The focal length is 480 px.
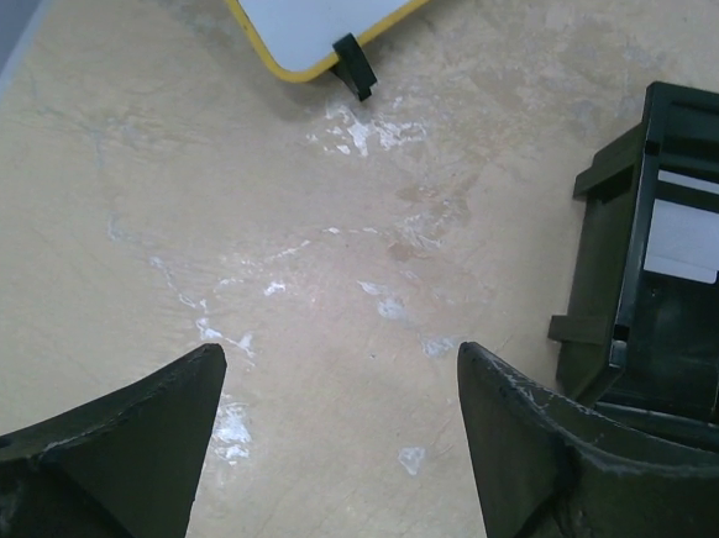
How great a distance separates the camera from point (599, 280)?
0.845 feet

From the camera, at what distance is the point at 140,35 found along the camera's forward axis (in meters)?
0.317

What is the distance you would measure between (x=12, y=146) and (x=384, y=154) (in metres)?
0.241

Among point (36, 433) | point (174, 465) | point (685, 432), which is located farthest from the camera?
point (685, 432)

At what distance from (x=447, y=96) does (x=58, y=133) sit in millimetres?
253

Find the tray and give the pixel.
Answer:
(607,281)

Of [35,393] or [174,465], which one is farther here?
[35,393]

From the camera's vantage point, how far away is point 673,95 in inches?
8.96

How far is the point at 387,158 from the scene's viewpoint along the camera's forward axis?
306 millimetres

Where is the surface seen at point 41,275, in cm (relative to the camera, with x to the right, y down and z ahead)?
(-20.1, 0.4, 30.3)

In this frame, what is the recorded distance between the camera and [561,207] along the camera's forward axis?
0.990 ft

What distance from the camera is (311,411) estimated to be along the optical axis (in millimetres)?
292

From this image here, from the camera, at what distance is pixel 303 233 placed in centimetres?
30.2

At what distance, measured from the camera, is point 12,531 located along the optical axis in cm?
5.8

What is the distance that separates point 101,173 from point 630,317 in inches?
12.40

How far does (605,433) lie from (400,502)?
23.9 centimetres

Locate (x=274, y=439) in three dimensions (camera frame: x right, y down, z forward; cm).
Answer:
(-5.1, 10.4, 29.1)

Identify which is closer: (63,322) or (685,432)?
(685,432)
